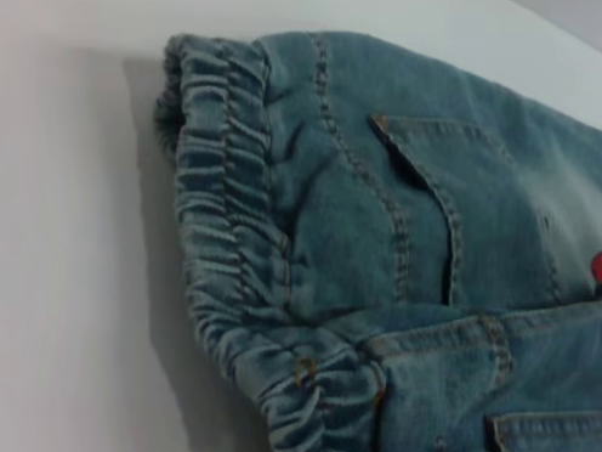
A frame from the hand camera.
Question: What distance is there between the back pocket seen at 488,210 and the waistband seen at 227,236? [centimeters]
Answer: 15.9 centimeters

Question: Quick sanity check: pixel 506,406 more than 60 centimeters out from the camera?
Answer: no

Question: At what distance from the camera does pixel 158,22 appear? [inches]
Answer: 12.1 inches

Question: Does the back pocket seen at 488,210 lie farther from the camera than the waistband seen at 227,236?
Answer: yes

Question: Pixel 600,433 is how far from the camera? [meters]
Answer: 0.335 meters

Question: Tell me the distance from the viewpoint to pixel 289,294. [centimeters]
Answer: 25.0 centimeters

